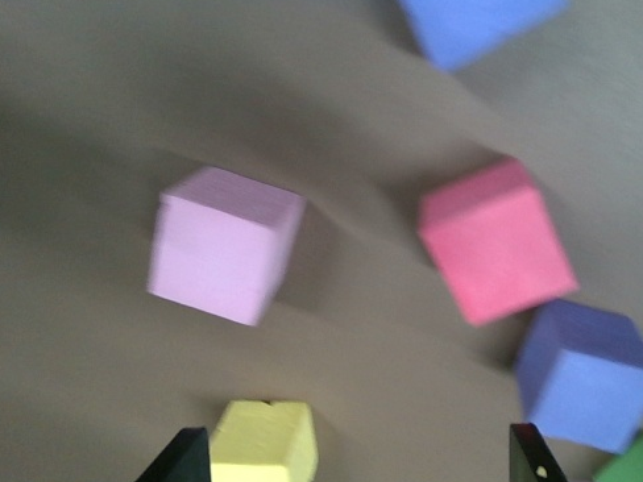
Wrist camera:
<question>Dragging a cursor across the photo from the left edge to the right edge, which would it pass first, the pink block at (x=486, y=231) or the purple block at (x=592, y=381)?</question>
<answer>the pink block</answer>
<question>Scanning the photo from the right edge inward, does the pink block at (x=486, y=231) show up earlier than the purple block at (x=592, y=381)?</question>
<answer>no</answer>
